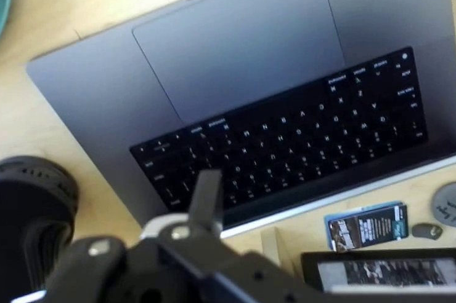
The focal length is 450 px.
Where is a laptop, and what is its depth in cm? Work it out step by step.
Position in the image: (280, 81)
Edges: (90, 157), (453, 24)
Size in the image = √((453 − 90)² + (157 − 24)²) = 387 px
True size ≈ 35.7 cm
Distance from the camera = focal length × true size / size in the image = 450 × 35.7 / 387 = 41.5 cm
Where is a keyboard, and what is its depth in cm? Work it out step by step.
Position in the image: (326, 127)
Edges: (155, 189), (420, 93)
Size in the image = √((420 − 155)² + (189 − 93)²) = 282 px
True size ≈ 27.9 cm
Distance from the camera = focal length × true size / size in the image = 450 × 27.9 / 282 = 44.5 cm
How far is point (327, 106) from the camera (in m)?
0.43
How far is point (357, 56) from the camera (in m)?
0.41
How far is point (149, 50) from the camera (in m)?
0.39
